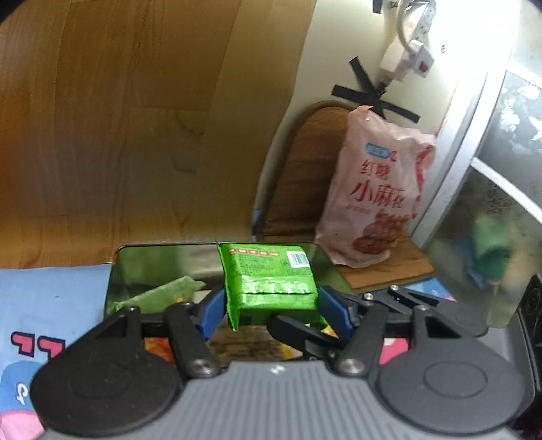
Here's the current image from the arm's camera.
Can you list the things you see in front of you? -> I see a green packet, a bin with packets in it, a pink patterned bag, a patterned bed sheet, a brown wooden panel, a pale wall and a window.
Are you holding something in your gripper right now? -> Yes, I am.
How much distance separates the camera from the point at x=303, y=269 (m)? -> Around 0.171 m
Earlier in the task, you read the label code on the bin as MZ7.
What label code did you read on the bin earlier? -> The label code I read on the bin was MZ7.
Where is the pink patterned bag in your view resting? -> Against the brown wooden panel, behind the bin
